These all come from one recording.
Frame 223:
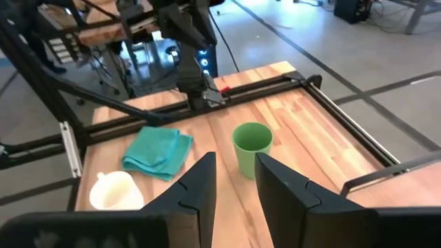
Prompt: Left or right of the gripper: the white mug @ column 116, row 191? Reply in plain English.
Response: To reach the white mug @ column 116, row 191, the hand has to go left.

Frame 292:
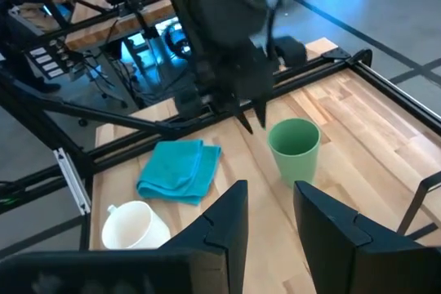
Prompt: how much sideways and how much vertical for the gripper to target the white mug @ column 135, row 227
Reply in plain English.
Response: In the wrist camera view, aligning the jaws with the white mug @ column 135, row 227 takes a move of 21.2 centimetres to the left and 23.4 centimetres down.

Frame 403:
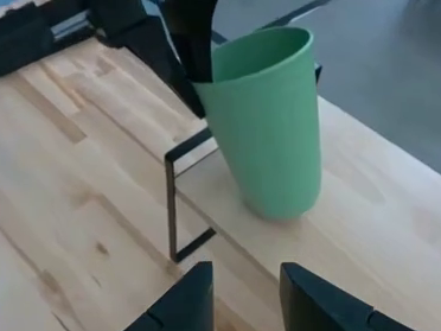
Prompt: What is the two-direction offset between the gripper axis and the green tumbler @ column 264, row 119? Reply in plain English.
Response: In the wrist camera view, aligning the jaws with the green tumbler @ column 264, row 119 takes a move of 1.6 centimetres to the right and 2.6 centimetres up.

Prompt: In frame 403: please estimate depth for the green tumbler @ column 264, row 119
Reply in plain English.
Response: Along the camera's viewing axis, the green tumbler @ column 264, row 119 is 24.0 centimetres out.

